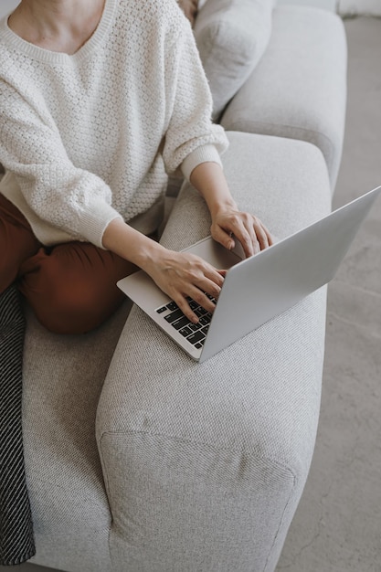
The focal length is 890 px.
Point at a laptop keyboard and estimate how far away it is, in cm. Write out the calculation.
Position in the image: (185, 323)
Edge pixels: (160, 306), (206, 332)
Size in the image = √((206 − 160)² + (332 − 306)²) = 53 px
True size ≈ 11.0 cm
Distance = focal length × true size / size in the image = 890 × 11.0 / 53 = 184.7 cm
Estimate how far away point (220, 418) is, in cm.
170.3
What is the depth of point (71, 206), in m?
2.00
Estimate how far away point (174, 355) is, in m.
1.79
